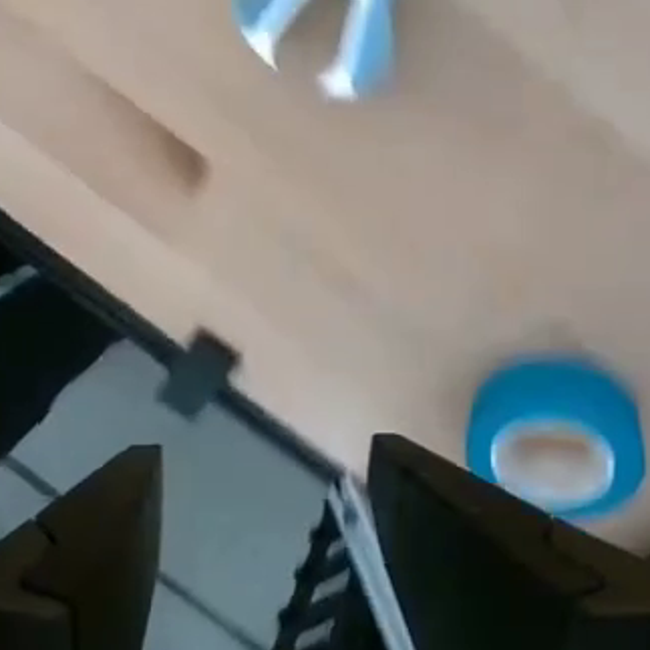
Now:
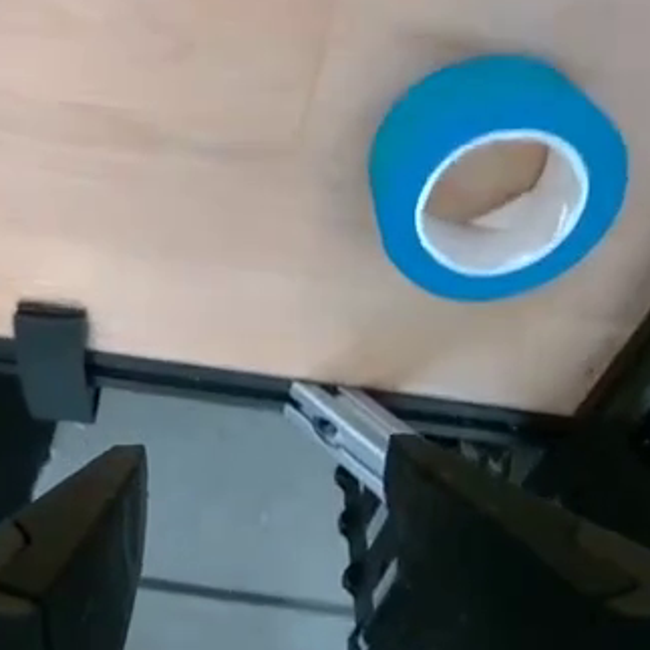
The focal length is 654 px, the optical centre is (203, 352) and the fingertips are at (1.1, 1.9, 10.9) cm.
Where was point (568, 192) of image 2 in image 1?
[595, 476]
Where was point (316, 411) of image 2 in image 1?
[351, 503]
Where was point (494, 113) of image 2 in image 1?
[574, 411]
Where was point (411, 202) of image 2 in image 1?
[494, 429]
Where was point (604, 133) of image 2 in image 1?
[635, 453]
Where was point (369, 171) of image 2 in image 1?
[476, 397]
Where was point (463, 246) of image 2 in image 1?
[512, 470]
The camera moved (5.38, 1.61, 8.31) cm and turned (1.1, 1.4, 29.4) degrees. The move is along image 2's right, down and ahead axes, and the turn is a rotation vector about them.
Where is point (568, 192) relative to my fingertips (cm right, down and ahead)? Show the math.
In image 1: (595, 476)
Lens distortion: small
Without the rotation = (595, 476) rotated by (-1.1, -1.4, -29.4) degrees = (588, 285)
Disparity in y = 285 - 192 = 93 px
Pixels from centre = 285 - 352 = -67 px
Depth = (focal length * move down - pixels from centre * move ahead) / disparity = (654 * 1.61 - (-67) * 8.31) / 93 = (1052.94 - (-556.77)) / 93 = 1609.71 / 93 = 17.3 cm
Right of the camera: about 9.8 cm
Down from the camera: about -4.3 cm
Offset = (right, down, depth) - fingertips = (9.8, -4.3, 17.3) - (1.1, 1.9, 10.9) = (8.7, -6.2, 6.4) cm
Between the fingers? no
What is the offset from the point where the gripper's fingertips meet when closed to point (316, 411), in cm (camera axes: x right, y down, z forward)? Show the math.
In image 1: (351, 503)
Lens distortion: small
Without the rotation = (351, 503) rotated by (-1.1, -1.4, -29.4) degrees = (393, 427)
Disparity in x = 393 - 316 = 77 px
Pixels from centre = 393 - 203 = 190 px
Depth = (focal length * move right - pixels from centre * move ahead) / disparity = (654 * 5.38 - 190 * 8.31) / 77 = (3518.52 - 1578.9) / 77 = 1939.62 / 77 = 25.2 cm
Right of the camera = (x - centre x) * depth / focal length = (316 - 203) * 25.2 / 654 = 4.4 cm
Down from the camera = (y - centre y) * depth / focal length = (411 - 352) * 25.2 / 654 = 2.3 cm
Offset = (right, down, depth) - fingertips = (4.4, 2.3, 25.2) - (1.1, 1.9, 10.9) = (3.3, 0.4, 14.3) cm
Between the fingers? no
